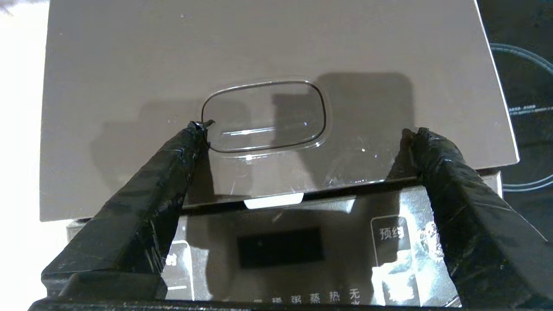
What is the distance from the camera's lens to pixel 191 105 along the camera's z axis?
14.0 centimetres

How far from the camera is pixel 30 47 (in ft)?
1.29

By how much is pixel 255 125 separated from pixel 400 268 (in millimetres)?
97

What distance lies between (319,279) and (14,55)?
0.50m

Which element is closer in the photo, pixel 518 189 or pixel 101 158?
pixel 101 158

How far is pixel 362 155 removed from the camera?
13.0 centimetres

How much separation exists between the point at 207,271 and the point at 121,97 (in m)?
0.10

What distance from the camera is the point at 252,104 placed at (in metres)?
0.14

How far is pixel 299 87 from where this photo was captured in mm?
138

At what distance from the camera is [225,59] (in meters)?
0.14

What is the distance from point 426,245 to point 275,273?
72 mm

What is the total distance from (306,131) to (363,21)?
0.210ft

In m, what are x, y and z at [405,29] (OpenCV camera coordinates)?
(0.064, -0.065, 0.139)

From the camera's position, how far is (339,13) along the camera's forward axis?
5.63 inches

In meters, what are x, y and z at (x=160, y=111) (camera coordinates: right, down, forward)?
(-0.058, -0.024, 0.141)

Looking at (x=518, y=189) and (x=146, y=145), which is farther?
(x=518, y=189)

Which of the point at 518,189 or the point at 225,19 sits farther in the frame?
the point at 518,189

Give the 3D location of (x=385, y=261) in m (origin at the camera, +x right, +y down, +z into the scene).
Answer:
(0.051, 0.048, 0.132)

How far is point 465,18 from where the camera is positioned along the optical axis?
139 mm

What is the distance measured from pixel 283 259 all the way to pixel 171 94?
0.10 meters

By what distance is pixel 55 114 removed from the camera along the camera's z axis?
0.14 metres
